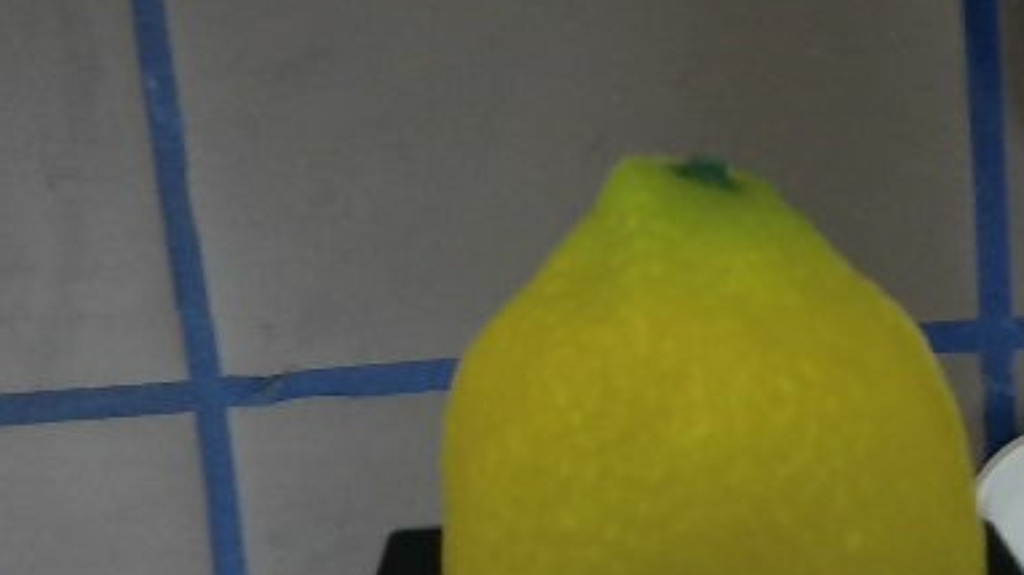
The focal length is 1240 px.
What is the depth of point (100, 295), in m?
0.373
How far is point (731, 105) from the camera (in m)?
0.362
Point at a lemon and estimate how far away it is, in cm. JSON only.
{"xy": [712, 533], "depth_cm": 11.8}
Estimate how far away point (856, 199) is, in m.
0.366
